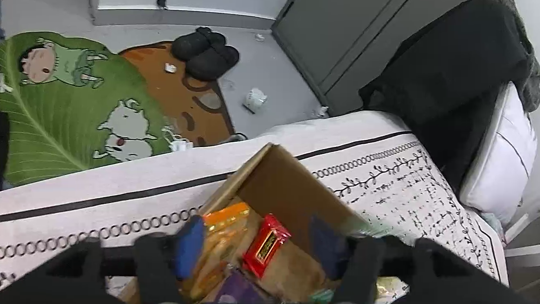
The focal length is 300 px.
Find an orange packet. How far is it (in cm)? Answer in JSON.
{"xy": [227, 216], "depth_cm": 21.0}
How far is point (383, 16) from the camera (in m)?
1.046
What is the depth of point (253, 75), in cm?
124.4
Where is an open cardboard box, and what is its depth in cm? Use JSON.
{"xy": [286, 179], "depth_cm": 28.2}
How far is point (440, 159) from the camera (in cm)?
55.0
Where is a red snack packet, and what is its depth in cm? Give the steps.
Location: (267, 245)
Endpoints: (253, 239), (275, 254)
Span in pixels = √((275 − 253)² + (254 − 239)²) = 27 px
Physical span ≈ 2.6 cm
Distance = focal length × physical span / span in pixels = 300 × 2.6 / 27 = 28.9 cm
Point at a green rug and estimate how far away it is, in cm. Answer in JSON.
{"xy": [70, 105], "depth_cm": 75.8}
